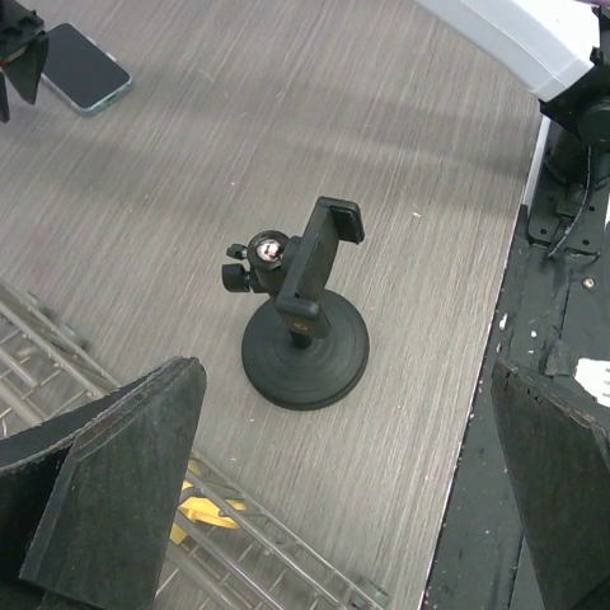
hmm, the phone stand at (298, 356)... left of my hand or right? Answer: left
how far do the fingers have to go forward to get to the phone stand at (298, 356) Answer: 15.8 cm
